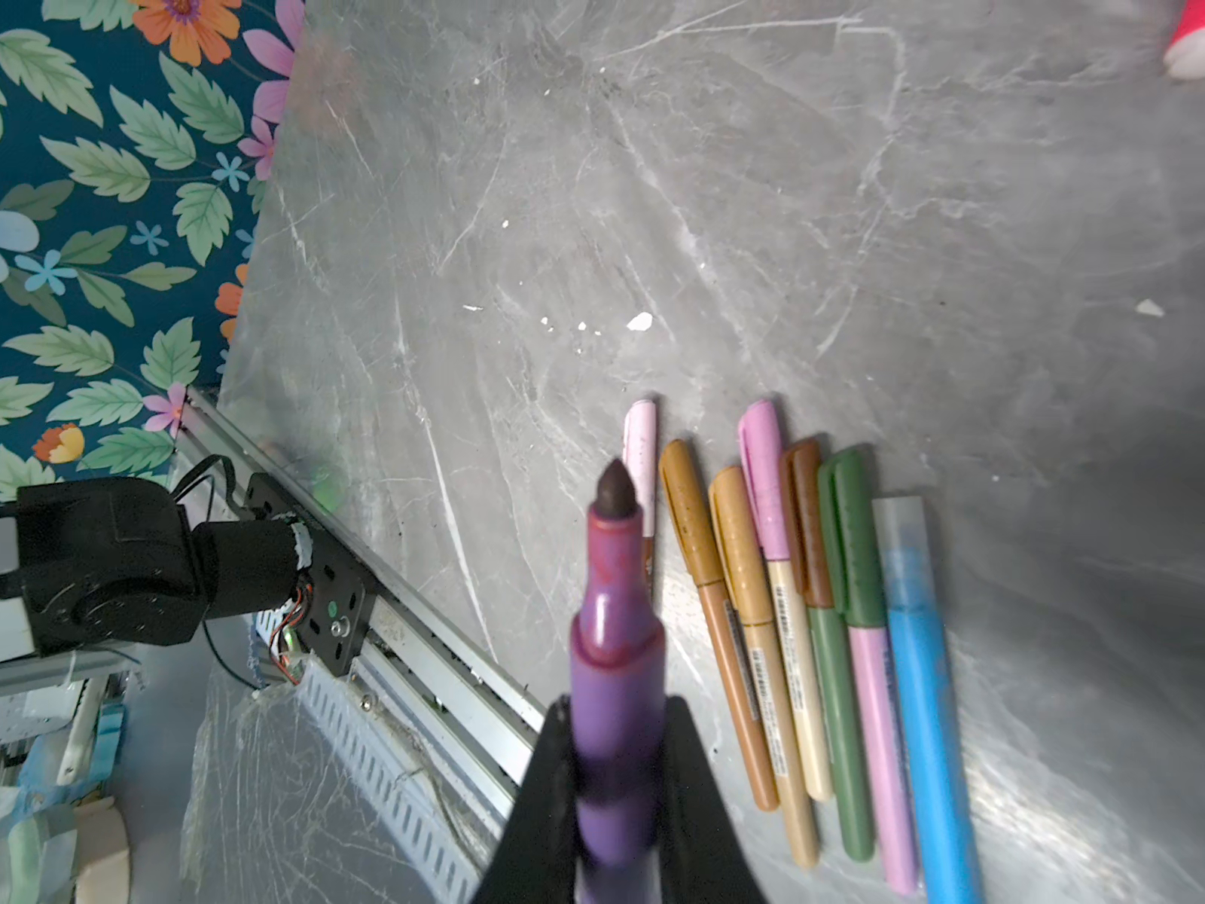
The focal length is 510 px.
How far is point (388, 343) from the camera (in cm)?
36.7
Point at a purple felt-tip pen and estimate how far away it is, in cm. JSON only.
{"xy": [615, 638], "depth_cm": 6.8}
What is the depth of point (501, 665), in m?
0.281
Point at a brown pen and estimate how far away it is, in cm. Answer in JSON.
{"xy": [676, 465], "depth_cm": 22.0}
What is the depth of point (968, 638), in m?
0.169
